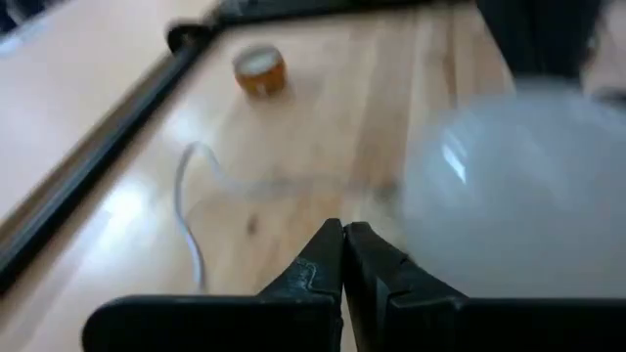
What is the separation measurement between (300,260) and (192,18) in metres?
0.769

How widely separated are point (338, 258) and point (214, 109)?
35.2cm

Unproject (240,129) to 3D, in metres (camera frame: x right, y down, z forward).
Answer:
(-0.082, -0.054, 0.348)

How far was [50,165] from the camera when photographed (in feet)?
1.401

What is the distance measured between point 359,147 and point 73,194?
0.294 metres

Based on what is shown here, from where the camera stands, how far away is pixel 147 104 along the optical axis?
1.329 feet

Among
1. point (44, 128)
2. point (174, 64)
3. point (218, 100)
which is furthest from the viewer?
point (44, 128)

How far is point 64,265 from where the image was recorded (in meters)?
0.278

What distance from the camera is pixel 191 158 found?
0.334m

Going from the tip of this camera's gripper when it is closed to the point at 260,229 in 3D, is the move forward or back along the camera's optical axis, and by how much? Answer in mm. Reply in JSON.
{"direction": "forward", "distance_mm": 146}

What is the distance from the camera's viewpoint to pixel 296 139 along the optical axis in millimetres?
316

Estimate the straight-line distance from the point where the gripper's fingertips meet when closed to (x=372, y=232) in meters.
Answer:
0.018

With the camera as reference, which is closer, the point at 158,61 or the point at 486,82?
the point at 486,82

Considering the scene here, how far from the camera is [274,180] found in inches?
11.29

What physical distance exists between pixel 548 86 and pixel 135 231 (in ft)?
1.016

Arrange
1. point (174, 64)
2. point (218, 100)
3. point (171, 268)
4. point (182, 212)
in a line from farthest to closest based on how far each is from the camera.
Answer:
point (174, 64), point (218, 100), point (182, 212), point (171, 268)

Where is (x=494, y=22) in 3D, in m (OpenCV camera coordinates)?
(0.051, -0.044, 0.089)

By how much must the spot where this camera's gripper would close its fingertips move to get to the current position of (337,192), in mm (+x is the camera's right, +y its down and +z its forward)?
(9, -8, 153)

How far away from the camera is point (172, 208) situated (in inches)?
11.50

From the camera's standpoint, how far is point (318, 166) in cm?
28.6

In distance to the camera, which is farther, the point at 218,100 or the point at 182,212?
the point at 218,100

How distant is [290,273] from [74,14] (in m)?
1.262

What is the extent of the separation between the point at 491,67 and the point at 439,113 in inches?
3.42

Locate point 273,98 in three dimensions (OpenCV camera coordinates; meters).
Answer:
(-0.049, -0.095, 0.373)

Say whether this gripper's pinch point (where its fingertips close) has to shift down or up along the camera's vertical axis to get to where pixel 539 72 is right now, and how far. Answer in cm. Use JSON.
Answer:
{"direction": "up", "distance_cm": 4.8}

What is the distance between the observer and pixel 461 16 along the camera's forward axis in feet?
1.309

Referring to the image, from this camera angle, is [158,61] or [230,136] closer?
[230,136]
